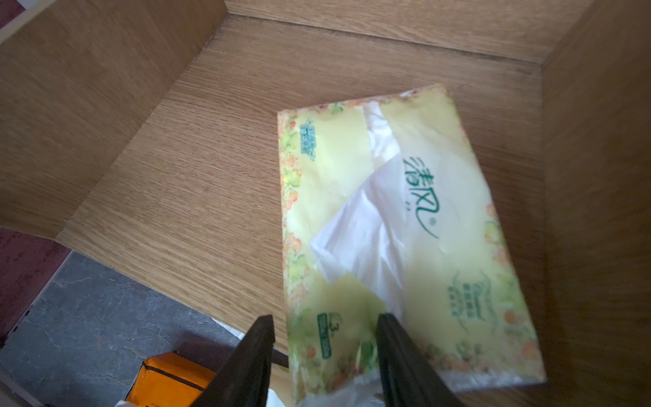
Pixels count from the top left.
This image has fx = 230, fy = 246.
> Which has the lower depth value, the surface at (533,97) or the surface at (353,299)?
The surface at (353,299).
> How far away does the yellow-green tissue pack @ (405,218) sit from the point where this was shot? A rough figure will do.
10 cm.
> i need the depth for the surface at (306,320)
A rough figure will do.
9 cm.
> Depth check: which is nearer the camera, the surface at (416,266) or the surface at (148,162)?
The surface at (416,266).
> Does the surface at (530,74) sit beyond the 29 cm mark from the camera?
No.
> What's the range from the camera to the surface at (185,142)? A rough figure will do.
18 cm.
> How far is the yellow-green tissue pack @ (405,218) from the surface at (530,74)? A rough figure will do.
18 cm.
